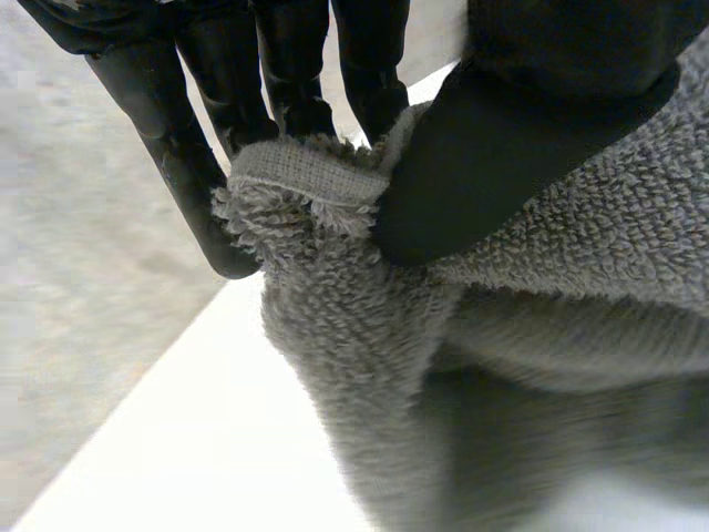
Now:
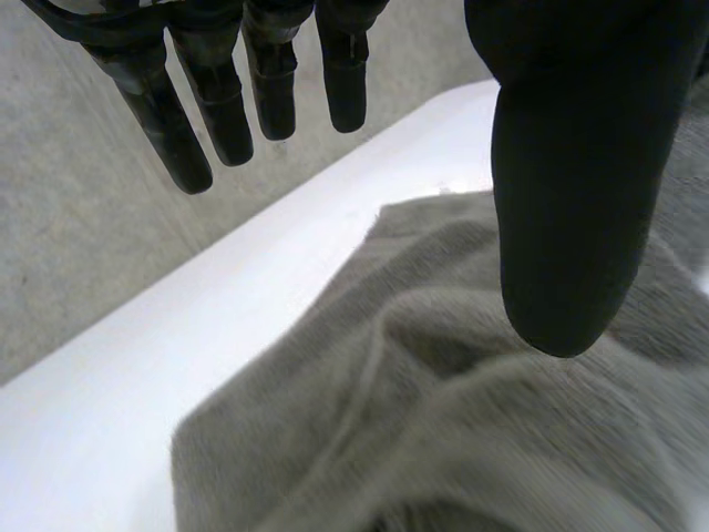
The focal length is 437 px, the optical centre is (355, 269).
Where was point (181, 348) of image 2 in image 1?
[186, 422]
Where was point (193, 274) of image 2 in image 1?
[189, 345]
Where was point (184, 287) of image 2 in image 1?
[183, 360]
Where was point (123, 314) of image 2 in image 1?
[132, 402]
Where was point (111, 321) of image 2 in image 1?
[122, 413]
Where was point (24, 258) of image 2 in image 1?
[23, 375]
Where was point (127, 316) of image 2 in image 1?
[136, 403]
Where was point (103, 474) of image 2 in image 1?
out of view
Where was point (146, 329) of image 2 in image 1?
[154, 412]
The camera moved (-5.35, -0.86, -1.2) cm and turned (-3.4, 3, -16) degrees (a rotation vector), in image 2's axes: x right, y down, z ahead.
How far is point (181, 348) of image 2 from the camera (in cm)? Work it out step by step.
Match in image 1: (186, 422)
Lens distortion: small
Corrected for the turn = (186, 422) rotated by (3.4, -3, 16) degrees = (130, 341)
Parallax in x = 130 - 181 = -51 px
Pixels from centre = 130 - 355 = -225 px
Depth = (focal length * move right - pixels from centre * move ahead) / parallax = (437 * (-5.35) - (-225) * (-1.2)) / (-51) = (-2337.95 - 270) / (-51) = -2607.95 / (-51) = 51.1 cm
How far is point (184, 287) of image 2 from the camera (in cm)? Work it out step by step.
Match in image 1: (183, 360)
Lens distortion: small
Corrected for the turn = (183, 360) rotated by (3.4, -3, 16) degrees = (142, 281)
Parallax in x = 142 - 184 = -42 px
Pixels from centre = 142 - 355 = -213 px
Depth = (focal length * move right - pixels from centre * move ahead) / parallax = (437 * (-5.35) - (-213) * (-1.2)) / (-42) = (-2337.95 - 255.6) / (-42) = -2593.55 / (-42) = 61.8 cm
